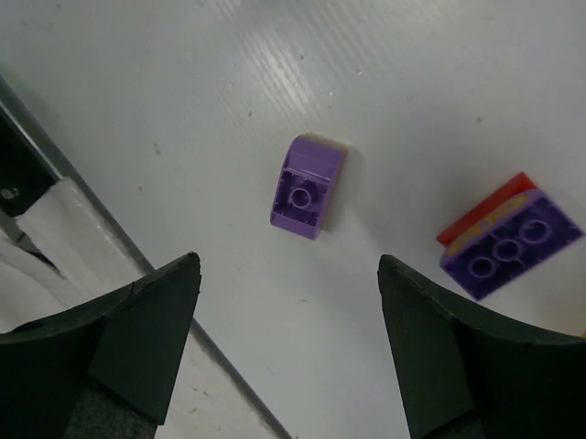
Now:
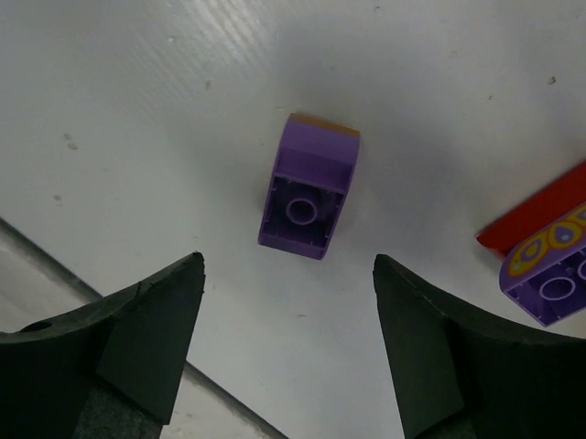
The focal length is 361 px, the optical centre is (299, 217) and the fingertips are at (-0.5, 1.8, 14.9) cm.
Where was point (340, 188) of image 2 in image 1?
[326, 182]
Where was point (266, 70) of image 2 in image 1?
[287, 106]
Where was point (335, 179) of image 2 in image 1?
[323, 175]
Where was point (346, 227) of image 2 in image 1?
[335, 217]
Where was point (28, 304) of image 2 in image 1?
[103, 273]
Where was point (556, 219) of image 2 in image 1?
[483, 217]
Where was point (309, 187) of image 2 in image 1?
[306, 181]
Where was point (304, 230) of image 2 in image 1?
[301, 212]
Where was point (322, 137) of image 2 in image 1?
[318, 148]
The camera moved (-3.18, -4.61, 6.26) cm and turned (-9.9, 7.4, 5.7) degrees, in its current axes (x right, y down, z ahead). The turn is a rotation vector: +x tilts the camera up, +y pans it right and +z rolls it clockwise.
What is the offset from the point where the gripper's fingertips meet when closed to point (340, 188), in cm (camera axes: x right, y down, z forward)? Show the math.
In image 1: (326, 182)
Lens distortion: small
Corrected for the turn = (326, 182) rotated by (9.9, -7.4, -5.7) degrees = (272, 117)
Shift in y = 117 - 188 = -71 px
Pixels from centre = 117 - 217 = -100 px
Depth = (focal length * move down - pixels from centre * move ahead) / shift = (361 * (-4.61) - (-100) * 6.26) / (-71) = (-1664.21 - (-626)) / (-71) = -1038.21 / (-71) = 14.6 cm
Right of the camera = (x - centre x) * depth / focal length = (340 - 299) * 14.6 / 361 = 1.7 cm
Down from the camera = (y - centre y) * depth / focal length = (188 - 217) * 14.6 / 361 = -1.2 cm
Offset = (right, down, depth) - fingertips = (1.7, -1.2, 14.6) - (-0.5, 1.8, 14.9) = (2.2, -3.0, -0.3) cm
Between the fingers? no
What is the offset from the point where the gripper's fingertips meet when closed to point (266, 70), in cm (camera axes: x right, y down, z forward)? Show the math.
In image 1: (287, 106)
Lens distortion: small
Corrected for the turn = (287, 106) rotated by (9.9, -7.4, -5.7) degrees = (222, 35)
Shift in x = 222 - 266 = -44 px
Pixels from centre = 222 - 299 = -77 px
Depth = (focal length * move right - pixels from centre * move ahead) / shift = (361 * (-3.18) - (-77) * 6.26) / (-44) = (-1147.98 - (-482.02)) / (-44) = -665.96 / (-44) = 15.1 cm
Right of the camera = (x - centre x) * depth / focal length = (266 - 299) * 15.1 / 361 = -1.4 cm
Down from the camera = (y - centre y) * depth / focal length = (70 - 217) * 15.1 / 361 = -6.1 cm
Offset = (right, down, depth) - fingertips = (-1.4, -6.1, 15.1) - (-0.5, 1.8, 14.9) = (-0.9, -7.9, 0.2) cm
Between the fingers? no
